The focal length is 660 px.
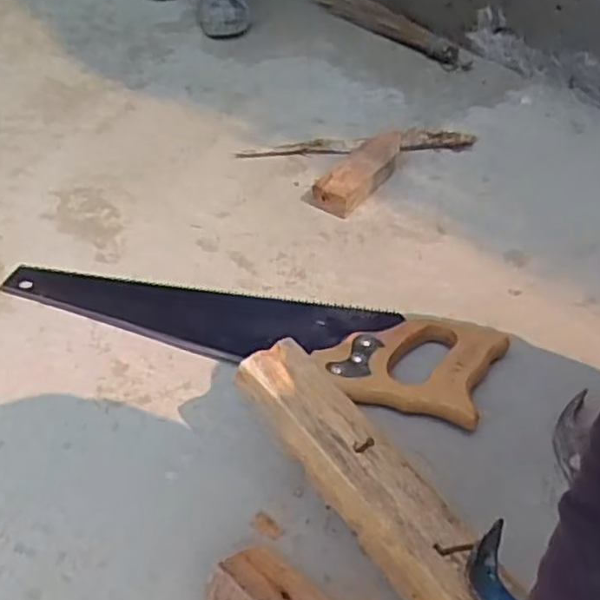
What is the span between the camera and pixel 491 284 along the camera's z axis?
78.7cm

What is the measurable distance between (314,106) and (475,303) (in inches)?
20.24

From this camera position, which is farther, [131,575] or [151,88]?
[151,88]

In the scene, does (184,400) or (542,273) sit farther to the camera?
(542,273)

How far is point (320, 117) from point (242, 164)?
0.20 m

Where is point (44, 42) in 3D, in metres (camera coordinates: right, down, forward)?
(-0.514, -0.520, 1.322)

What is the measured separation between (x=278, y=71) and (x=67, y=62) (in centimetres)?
40.8

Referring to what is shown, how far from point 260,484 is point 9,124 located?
76.2 centimetres

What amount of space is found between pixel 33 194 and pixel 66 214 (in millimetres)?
64

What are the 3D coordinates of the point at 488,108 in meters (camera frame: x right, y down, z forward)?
(0.320, -0.326, 1.120)

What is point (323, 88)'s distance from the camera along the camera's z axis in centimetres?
116.2

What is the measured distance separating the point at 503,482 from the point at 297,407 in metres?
0.23

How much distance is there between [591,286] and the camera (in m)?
0.78

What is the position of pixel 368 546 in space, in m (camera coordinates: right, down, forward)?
(0.045, 0.163, 0.441)

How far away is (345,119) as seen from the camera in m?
1.09

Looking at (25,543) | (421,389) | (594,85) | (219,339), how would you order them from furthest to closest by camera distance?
(594,85) > (219,339) > (421,389) > (25,543)

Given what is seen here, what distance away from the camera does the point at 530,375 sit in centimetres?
67.1

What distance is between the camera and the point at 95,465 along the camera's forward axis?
572mm

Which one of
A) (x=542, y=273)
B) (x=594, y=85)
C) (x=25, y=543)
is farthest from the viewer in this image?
(x=594, y=85)

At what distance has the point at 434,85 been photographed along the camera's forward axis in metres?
1.19

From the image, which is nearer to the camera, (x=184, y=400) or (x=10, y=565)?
(x=10, y=565)

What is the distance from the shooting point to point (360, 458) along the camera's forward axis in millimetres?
457

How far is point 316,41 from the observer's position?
1.32 meters
